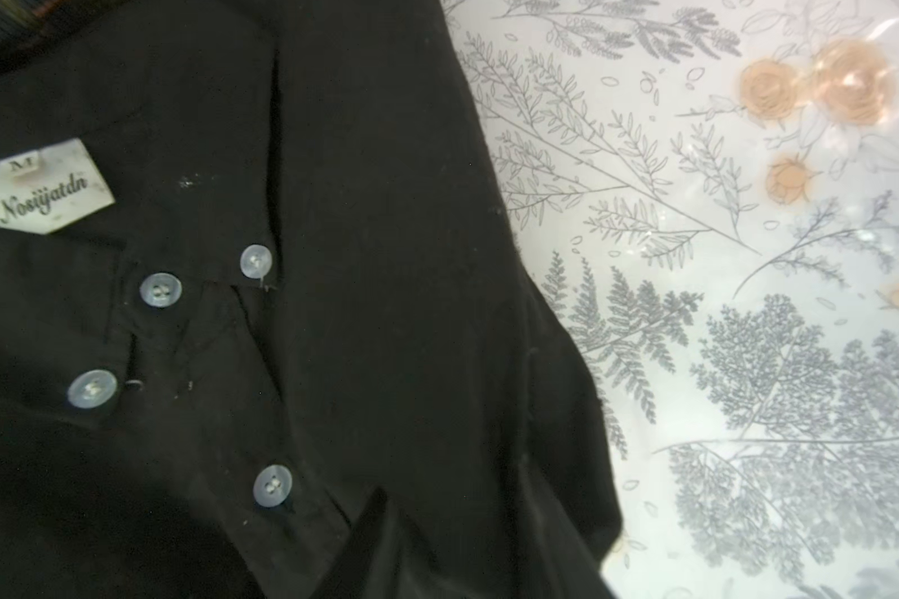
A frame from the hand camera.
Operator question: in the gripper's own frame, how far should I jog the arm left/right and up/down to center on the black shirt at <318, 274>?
left 4.8 cm, up 2.5 cm
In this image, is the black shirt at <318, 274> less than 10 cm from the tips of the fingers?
yes
